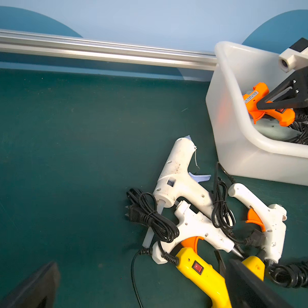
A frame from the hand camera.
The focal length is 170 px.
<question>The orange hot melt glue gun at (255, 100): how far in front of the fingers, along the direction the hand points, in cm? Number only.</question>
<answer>31.0</answer>
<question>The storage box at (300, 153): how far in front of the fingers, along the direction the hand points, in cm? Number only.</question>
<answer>16.6</answer>
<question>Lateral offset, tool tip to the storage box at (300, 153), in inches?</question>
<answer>right by 8.9</answer>
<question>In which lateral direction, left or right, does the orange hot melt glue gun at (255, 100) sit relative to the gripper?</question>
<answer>right</answer>
